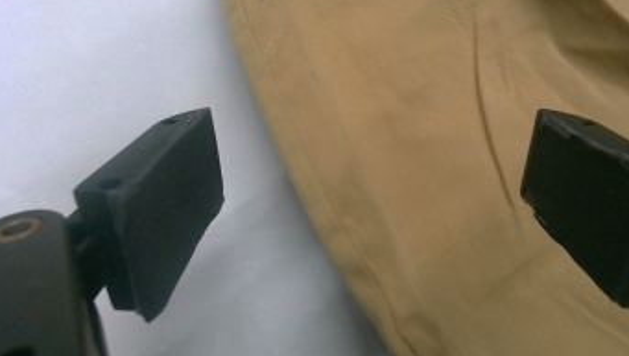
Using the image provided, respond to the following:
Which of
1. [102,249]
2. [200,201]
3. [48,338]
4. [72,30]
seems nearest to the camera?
[48,338]

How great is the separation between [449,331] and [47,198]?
0.433ft

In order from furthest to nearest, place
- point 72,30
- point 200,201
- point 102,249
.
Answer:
point 72,30 > point 200,201 > point 102,249

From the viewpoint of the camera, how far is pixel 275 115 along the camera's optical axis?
14.4 centimetres

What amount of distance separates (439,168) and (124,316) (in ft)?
0.366

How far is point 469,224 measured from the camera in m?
0.134

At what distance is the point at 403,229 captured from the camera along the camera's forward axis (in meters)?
0.130

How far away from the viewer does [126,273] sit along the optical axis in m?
0.072

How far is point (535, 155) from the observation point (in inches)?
3.67

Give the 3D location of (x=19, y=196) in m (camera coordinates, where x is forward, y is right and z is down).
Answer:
(0.131, -0.091, 0.006)

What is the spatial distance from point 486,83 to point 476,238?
0.220 ft

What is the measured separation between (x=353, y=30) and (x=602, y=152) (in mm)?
110

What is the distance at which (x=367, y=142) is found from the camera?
14.3cm

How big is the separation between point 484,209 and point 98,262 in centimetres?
11.7

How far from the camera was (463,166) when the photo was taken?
0.467 ft

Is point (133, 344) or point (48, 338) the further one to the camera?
point (133, 344)

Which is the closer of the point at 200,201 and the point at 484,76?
the point at 200,201

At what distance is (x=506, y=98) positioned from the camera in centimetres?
15.7

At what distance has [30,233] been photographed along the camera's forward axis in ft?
0.221

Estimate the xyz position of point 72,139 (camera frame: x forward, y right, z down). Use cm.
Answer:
(13.9, -8.0, -1.3)

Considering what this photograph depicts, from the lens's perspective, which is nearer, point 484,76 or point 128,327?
point 128,327

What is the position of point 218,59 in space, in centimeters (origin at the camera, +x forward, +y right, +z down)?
(15.4, -3.6, -4.5)
